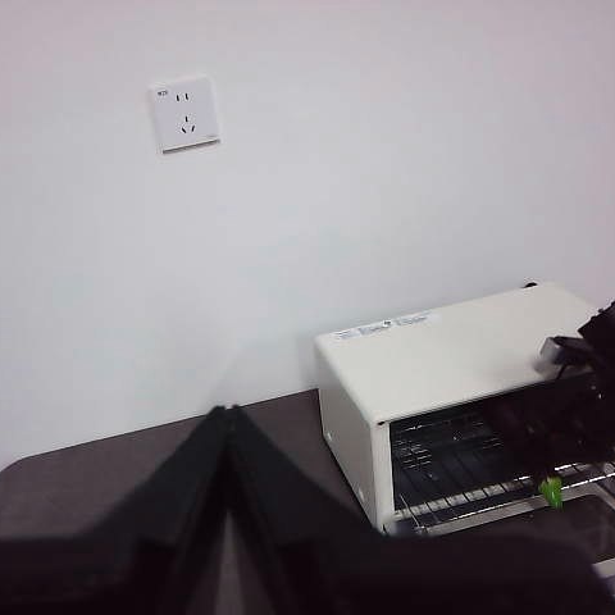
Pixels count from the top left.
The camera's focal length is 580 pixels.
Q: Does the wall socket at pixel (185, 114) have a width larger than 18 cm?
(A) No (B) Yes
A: A
